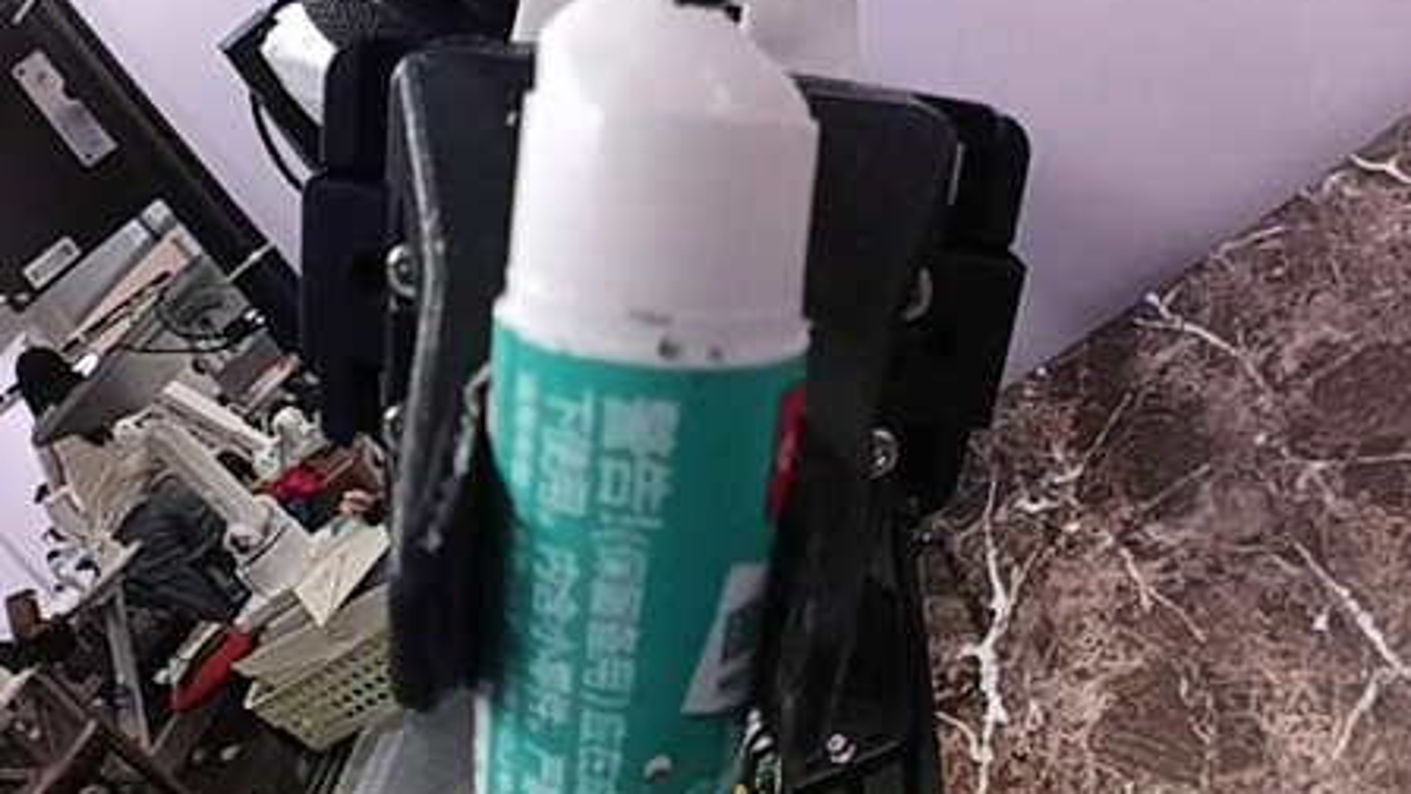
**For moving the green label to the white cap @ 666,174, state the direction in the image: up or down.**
Up.

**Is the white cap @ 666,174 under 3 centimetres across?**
Yes.

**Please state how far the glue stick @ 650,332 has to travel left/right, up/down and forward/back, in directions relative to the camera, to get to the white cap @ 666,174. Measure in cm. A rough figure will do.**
0 centimetres right, 1 centimetre up, 0 centimetres back.

